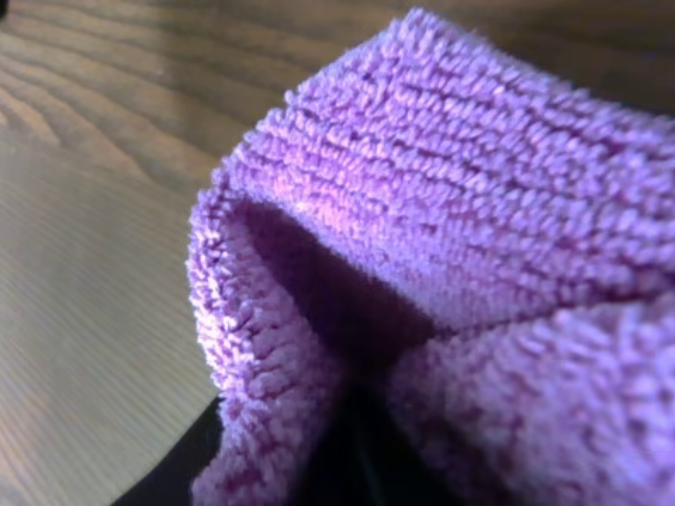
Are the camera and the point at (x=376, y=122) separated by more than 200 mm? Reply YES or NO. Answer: NO.
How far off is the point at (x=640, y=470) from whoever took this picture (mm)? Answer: About 58 mm from the camera.
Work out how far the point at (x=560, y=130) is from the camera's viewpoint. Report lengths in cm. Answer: Roughly 7.1 cm from the viewpoint.
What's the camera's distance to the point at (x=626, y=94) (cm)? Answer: Around 10.4 cm.
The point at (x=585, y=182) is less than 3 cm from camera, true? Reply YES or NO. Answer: NO.
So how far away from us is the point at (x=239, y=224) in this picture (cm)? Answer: Its depth is about 9.1 cm.
